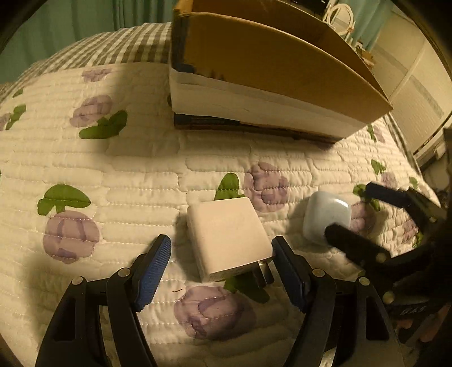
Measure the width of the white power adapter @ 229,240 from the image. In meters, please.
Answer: About 0.046 m.
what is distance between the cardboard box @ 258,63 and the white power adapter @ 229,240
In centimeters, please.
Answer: Looks like 10.6 cm.
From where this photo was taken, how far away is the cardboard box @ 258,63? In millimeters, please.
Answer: Depth: 76 mm.
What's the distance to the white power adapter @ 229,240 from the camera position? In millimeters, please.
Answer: It's 102 mm away.
